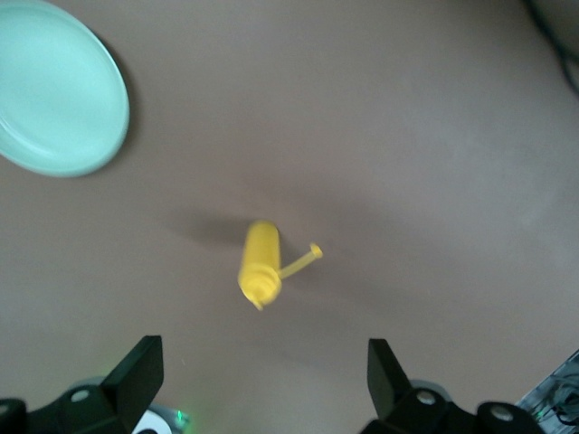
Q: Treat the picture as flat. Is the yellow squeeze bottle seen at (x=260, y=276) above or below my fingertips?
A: Above.
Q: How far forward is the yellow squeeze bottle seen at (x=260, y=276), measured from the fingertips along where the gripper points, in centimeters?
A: 22.8 cm.
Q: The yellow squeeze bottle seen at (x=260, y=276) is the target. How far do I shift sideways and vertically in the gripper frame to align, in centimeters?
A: 2.2 cm left and 3.2 cm down.
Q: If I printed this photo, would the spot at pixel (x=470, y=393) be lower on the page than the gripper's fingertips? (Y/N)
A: Y.
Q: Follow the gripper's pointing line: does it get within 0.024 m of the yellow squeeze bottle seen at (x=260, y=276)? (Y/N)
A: N.
